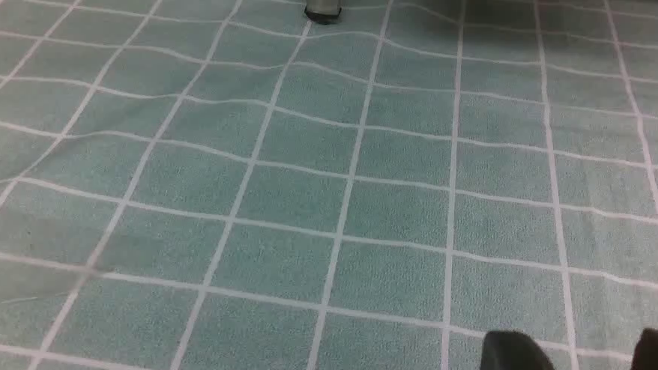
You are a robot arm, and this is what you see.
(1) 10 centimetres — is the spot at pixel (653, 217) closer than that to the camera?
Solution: No
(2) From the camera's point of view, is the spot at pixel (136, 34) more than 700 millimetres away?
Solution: No
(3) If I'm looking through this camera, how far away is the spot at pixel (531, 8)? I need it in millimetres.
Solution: 450 millimetres
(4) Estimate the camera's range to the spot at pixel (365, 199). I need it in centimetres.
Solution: 31 centimetres
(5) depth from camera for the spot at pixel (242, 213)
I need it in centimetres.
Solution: 30 centimetres
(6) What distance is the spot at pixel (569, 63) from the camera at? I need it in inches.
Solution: 16 inches
